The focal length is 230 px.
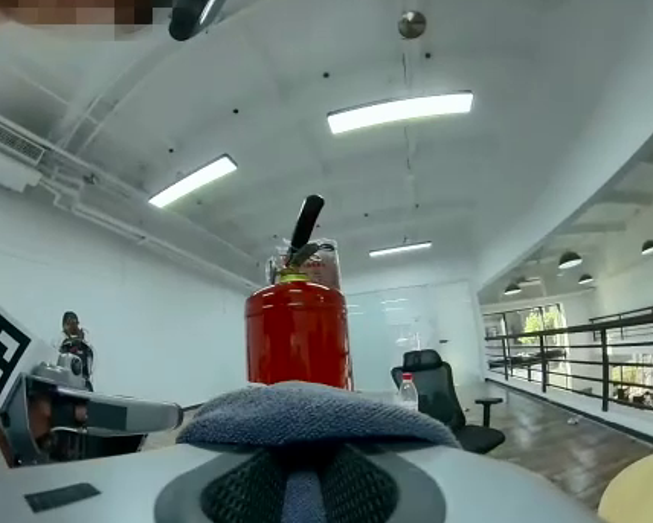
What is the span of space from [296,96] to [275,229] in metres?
2.971

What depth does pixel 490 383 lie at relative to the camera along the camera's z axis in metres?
3.883

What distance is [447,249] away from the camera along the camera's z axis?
5352 millimetres

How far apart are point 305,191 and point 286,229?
128.9 centimetres

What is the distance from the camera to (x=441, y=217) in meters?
4.737

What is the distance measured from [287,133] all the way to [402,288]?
407.2 centimetres

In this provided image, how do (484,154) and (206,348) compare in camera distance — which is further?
(206,348)

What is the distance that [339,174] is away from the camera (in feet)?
12.108

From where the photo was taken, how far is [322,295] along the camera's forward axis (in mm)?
237

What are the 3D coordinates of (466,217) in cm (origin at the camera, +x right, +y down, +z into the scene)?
(297.8, -102.4, 466.3)

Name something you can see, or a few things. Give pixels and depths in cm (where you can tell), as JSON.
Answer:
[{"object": "extinguisher", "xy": [299, 330], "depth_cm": 21.5}, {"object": "cloth", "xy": [313, 415]}]

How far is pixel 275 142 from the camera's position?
2967 millimetres

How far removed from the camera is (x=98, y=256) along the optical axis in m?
2.487

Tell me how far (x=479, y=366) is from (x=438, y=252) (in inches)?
109.36

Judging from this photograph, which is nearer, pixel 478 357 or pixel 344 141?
pixel 344 141

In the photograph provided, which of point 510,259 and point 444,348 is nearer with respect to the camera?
point 510,259

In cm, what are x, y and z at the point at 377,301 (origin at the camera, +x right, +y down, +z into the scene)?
(123.0, 92.4, 540.7)

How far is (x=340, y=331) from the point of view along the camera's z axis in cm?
23.8
